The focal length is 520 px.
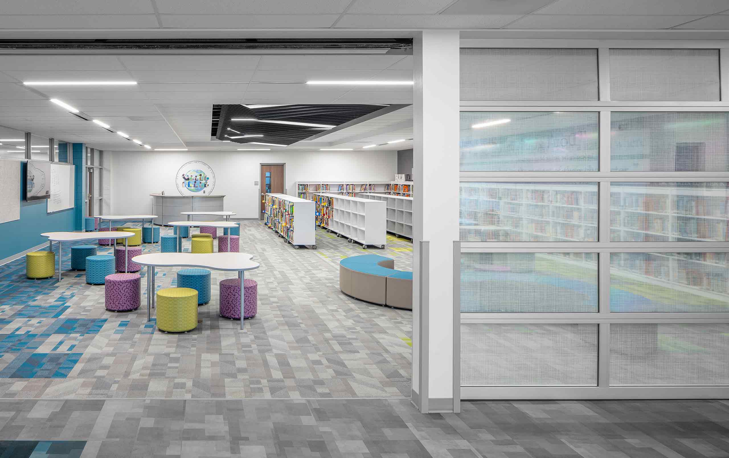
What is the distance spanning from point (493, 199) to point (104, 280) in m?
7.00

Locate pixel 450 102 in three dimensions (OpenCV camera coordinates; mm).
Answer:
(639, -940, 3852)

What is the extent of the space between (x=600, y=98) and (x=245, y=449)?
142 inches

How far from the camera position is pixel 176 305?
578 centimetres

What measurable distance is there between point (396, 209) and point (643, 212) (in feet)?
41.0

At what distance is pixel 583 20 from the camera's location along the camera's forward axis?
11.7ft

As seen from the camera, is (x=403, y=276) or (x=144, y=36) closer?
(x=144, y=36)

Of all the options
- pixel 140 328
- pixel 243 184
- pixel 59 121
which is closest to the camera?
pixel 140 328

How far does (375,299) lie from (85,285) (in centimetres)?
474

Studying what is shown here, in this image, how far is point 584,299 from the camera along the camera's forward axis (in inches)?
160

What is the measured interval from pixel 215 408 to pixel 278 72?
3317 mm

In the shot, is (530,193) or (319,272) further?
(319,272)

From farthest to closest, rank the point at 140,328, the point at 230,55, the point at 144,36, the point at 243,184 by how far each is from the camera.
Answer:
1. the point at 243,184
2. the point at 140,328
3. the point at 230,55
4. the point at 144,36

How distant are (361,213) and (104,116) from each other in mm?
6837

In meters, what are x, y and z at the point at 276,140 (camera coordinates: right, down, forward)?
(-3.04, -3.06, 17.81)

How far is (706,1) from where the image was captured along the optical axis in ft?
10.5

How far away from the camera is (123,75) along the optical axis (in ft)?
18.0

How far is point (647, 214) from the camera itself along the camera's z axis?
409 centimetres

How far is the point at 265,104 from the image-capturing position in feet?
26.8

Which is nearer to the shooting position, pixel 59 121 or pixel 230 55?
pixel 230 55

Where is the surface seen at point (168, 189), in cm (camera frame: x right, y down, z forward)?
(-831, -166, 2191)

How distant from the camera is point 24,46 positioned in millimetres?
3863

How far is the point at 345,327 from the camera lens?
246 inches
